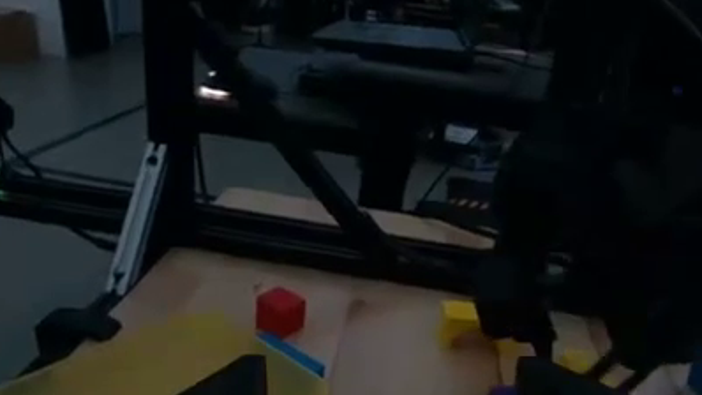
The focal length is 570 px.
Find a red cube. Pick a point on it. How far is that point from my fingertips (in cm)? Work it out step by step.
Where the fingertips would meet: pixel (397, 378), depth ≈ 10.9 cm
Red cube: pixel (279, 305), depth ≈ 47.4 cm
Ahead = object depth - fingertip depth = 47.4 - 10.9 = 36.5 cm
Right of the fingertips ≈ -6.2 cm
Down from the fingertips ≈ 0.2 cm
Total distance = sqrt(ahead^2 + right^2 + down^2) = sqrt(36.5^2 + (-6.2)^2 + 0.2^2) = 37.0 cm
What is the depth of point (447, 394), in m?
0.444
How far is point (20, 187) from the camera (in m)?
0.636
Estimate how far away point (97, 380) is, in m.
0.345
